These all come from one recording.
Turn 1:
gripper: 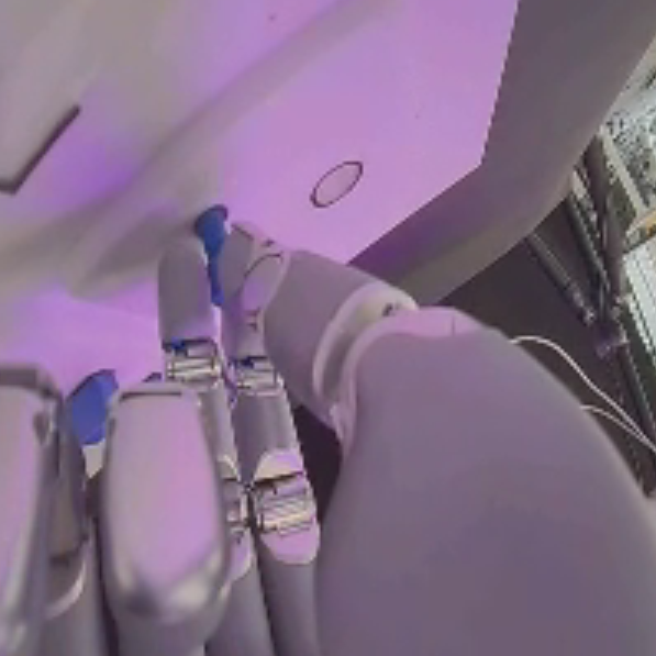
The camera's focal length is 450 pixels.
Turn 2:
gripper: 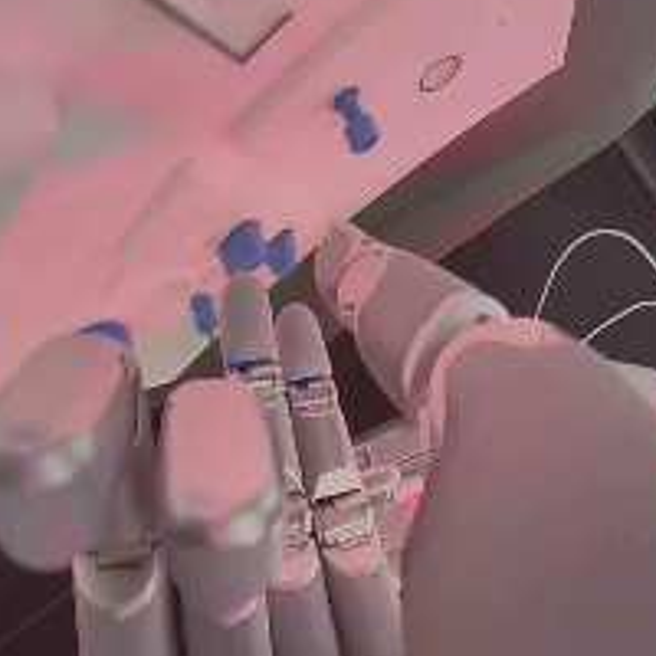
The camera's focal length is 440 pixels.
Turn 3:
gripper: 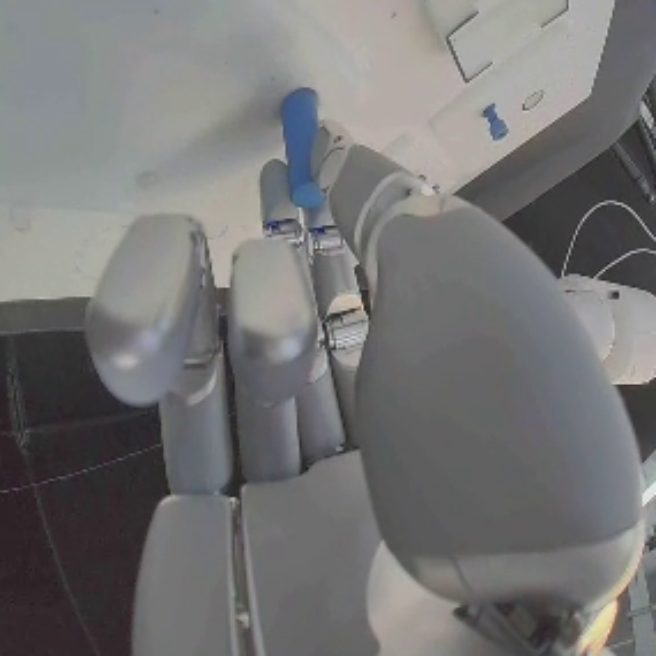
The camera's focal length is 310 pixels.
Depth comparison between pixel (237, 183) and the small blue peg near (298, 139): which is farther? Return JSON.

{"estimate": "pixel (237, 183)"}

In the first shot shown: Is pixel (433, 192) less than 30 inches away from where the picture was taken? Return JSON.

{"estimate": true}

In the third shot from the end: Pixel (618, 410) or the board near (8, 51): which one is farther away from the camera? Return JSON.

{"estimate": "pixel (618, 410)"}

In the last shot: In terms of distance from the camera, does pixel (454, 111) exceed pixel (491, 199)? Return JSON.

{"estimate": false}

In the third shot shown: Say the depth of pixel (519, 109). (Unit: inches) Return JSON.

{"estimate_in": 7.8}

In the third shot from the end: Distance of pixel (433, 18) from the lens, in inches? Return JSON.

{"estimate_in": 5.0}

